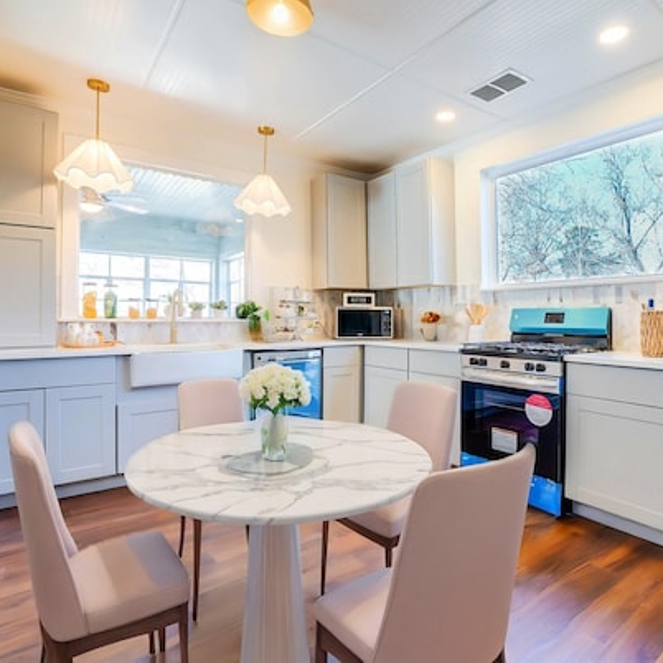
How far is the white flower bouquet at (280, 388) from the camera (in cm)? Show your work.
Endpoints: (240, 388), (310, 388)
Real size: about 20.1 cm
Size in pixels = 310 - 240 = 70 px
Focal length: about 460 px
Distance = focal length * real size / size in pixels = 460 * 20.1 / 70 = 132.1 cm
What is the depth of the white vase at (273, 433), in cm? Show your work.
Endpoints: (273, 413), (273, 461)
Real size: about 14.4 cm
Size in pixels = 461 - 413 = 48 px
Distance = focal length * real size / size in pixels = 460 * 14.4 / 48 = 138.0 cm
